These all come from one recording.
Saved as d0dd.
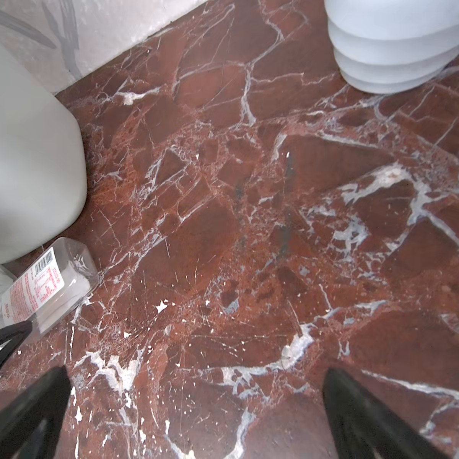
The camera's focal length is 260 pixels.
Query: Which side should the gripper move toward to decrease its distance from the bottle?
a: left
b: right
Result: a
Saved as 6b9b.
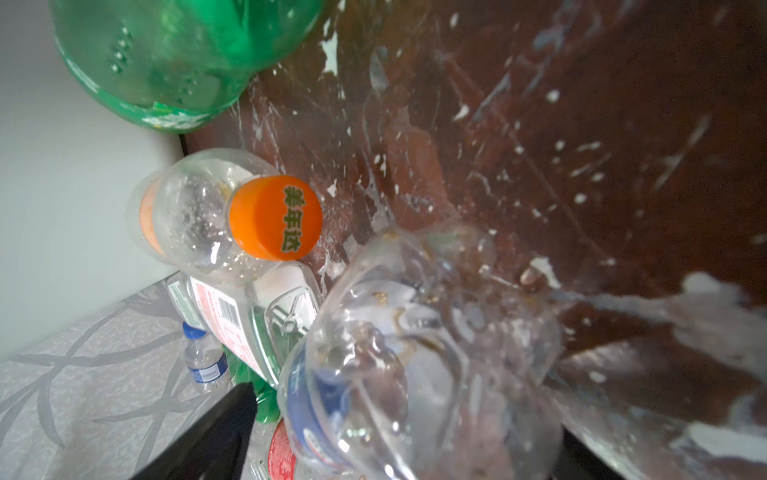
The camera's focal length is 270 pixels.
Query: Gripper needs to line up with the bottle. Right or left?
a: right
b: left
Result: b
